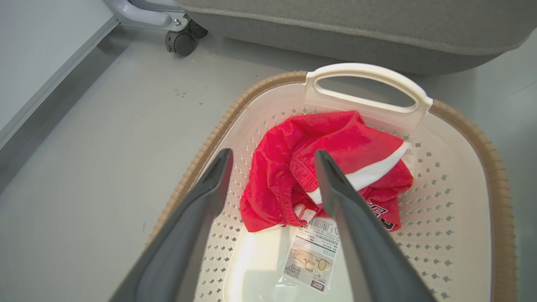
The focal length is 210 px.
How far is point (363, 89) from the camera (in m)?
0.37
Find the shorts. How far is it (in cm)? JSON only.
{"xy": [336, 139], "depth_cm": 21.1}
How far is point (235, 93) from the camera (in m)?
0.41
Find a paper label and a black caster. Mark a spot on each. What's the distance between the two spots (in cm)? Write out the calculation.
Paper label: at (312, 260), depth ≈ 26.0 cm
Black caster: at (181, 42), depth ≈ 45.8 cm
Gap across the image ≈ 45.7 cm
Depth gap = 45.8 - 26.0 = 19.8 cm
Distance = √(gap across the image² + depth gap²) = √(45.7² + 19.8²) = 49.8 cm
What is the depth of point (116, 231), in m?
0.32
